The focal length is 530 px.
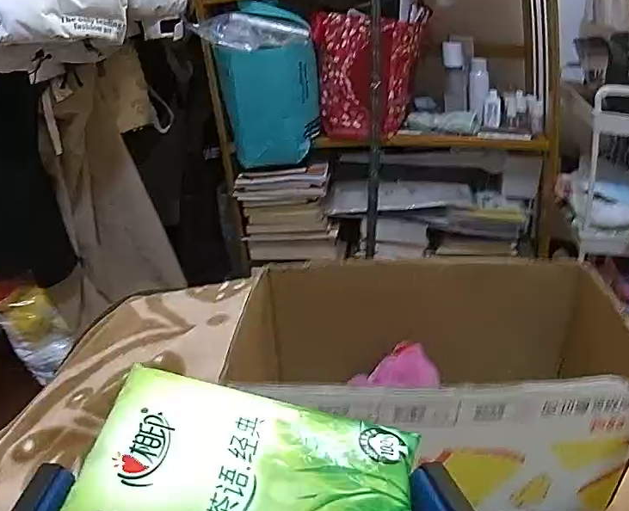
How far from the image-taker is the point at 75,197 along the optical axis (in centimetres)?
100.4

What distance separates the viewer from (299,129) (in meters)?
1.026

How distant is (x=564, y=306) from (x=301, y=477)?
1.091 feet

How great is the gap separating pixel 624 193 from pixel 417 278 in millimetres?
758

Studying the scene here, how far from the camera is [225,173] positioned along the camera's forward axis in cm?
112.0

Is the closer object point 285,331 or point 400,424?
point 400,424

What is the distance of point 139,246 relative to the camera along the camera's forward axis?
1098 millimetres

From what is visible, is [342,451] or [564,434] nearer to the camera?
[342,451]

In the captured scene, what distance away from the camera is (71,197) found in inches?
39.39

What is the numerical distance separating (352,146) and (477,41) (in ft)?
1.367

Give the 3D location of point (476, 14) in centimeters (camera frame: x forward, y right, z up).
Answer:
(112.0, 39.0, 57.2)

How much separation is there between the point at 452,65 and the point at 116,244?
800 millimetres

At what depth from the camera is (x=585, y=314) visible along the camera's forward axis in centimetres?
35.1

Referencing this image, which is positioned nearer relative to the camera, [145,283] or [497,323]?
[497,323]

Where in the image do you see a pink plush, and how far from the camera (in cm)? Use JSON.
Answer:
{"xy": [396, 364], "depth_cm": 36.4}

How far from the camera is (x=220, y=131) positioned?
3.466 feet

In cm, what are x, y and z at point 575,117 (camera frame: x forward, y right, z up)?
(100.8, 55.6, 30.5)

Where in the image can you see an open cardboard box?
(429, 434)

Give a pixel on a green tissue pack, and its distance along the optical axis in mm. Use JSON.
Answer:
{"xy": [242, 501], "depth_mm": 95}

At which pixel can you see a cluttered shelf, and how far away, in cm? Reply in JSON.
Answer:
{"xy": [379, 54], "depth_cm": 91.1}

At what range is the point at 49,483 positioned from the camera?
0.087 meters
